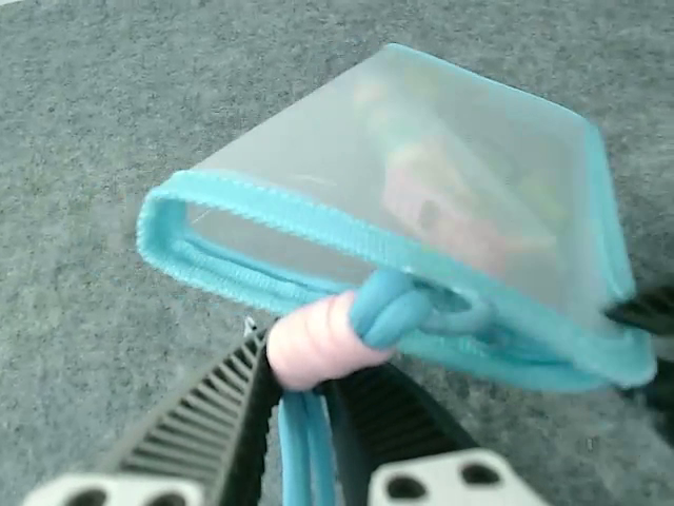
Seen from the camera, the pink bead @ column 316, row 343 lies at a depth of 9.7 centimetres.
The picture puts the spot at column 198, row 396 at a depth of 9.6 centimetres.
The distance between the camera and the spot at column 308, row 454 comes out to 11.9 centimetres.
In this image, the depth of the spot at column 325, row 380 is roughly 10.7 centimetres.
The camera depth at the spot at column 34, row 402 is 21.9 centimetres.
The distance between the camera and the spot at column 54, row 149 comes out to 27.3 centimetres.
